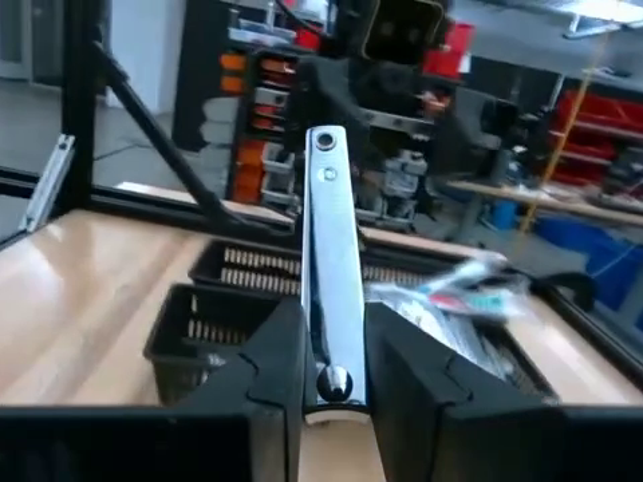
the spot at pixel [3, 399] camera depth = 27.7 centimeters
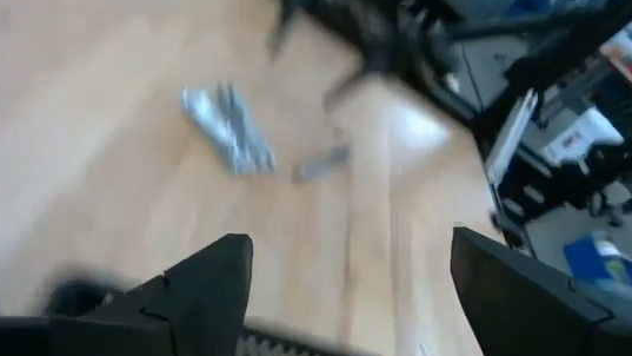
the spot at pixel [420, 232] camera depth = 37.5 centimeters
